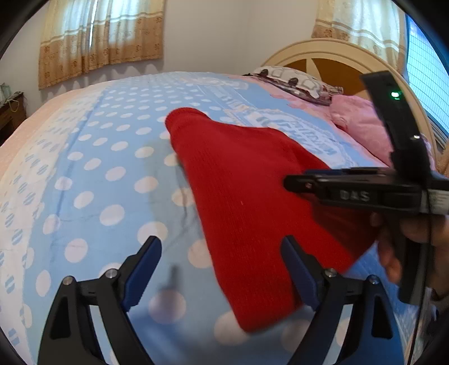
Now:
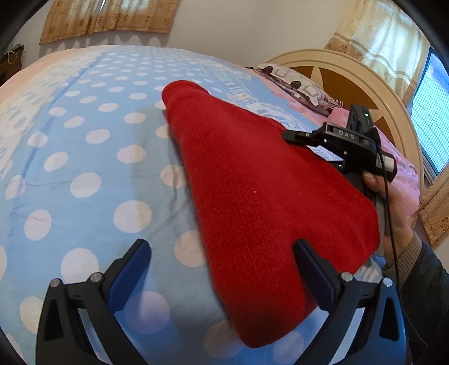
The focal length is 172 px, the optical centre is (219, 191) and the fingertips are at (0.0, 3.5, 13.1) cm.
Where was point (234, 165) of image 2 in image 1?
[226, 183]
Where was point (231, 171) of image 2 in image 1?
[223, 188]
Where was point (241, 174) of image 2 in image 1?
[231, 189]
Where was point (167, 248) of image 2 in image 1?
[181, 255]
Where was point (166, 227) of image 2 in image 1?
[180, 239]
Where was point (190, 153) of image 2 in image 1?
[191, 176]
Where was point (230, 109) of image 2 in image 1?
[226, 129]
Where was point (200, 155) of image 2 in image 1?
[198, 177]
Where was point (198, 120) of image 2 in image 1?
[195, 146]
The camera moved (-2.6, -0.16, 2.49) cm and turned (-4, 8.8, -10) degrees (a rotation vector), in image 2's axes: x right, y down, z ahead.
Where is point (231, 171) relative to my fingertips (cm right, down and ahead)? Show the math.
Match in image 1: (223, 188)
Lens distortion: small
With the camera's turn undone = (223, 188) rotated by (4, -8.8, 10) degrees = (198, 174)
Shift in x = 198 - 231 = -33 px
Pixels from centre = 198 - 219 = -21 px
Depth = (focal length * move right - pixels from centre * move ahead) / shift = (172 * (-2.6) - (-21) * 2.49) / (-33) = (-447.2 - (-52.29)) / (-33) = -394.91 / (-33) = 12.0 cm
Right of the camera = (x - centre x) * depth / focal length = (231 - 219) * 12.0 / 172 = 0.8 cm
Down from the camera = (y - centre y) * depth / focal length = (171 - 191) * 12.0 / 172 = -1.4 cm
From the fingertips = (right, down, depth) - fingertips = (0.8, -1.4, 12.0) - (0.0, 3.5, 13.1) = (0.8, -4.9, -1.1) cm
Would closing now pinch that exact spot? no
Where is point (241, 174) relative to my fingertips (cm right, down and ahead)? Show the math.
Match in image 1: (231, 189)
Lens distortion: small
With the camera's turn undone = (231, 189) rotated by (4, -8.8, 10) degrees = (206, 177)
Shift in x = 206 - 241 = -35 px
Pixels from centre = 206 - 219 = -13 px
Depth = (focal length * move right - pixels from centre * move ahead) / shift = (172 * (-2.6) - (-13) * 2.49) / (-35) = (-447.2 - (-32.37)) / (-35) = -414.83 / (-35) = 11.9 cm
Right of the camera = (x - centre x) * depth / focal length = (241 - 219) * 11.9 / 172 = 1.5 cm
Down from the camera = (y - centre y) * depth / focal length = (174 - 191) * 11.9 / 172 = -1.2 cm
From the fingertips = (right, down, depth) - fingertips = (1.5, -1.2, 11.9) - (0.0, 3.5, 13.1) = (1.5, -4.7, -1.2) cm
Would closing now pinch that exact spot? no
